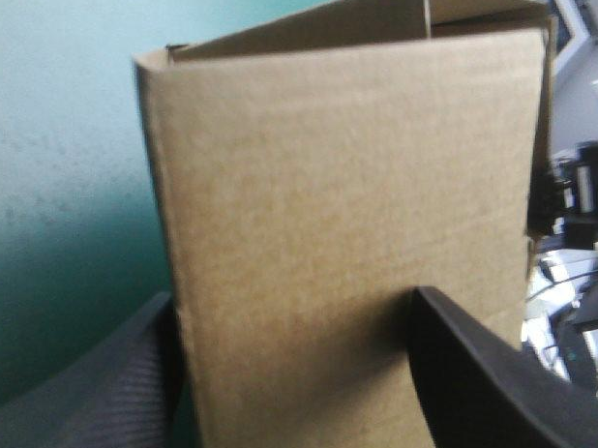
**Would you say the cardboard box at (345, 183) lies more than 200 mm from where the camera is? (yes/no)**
no

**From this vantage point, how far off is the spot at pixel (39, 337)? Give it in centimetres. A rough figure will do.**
about 29 cm

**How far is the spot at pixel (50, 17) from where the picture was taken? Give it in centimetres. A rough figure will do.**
about 36 cm

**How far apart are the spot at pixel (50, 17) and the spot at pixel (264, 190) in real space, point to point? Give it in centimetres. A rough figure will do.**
about 36 cm

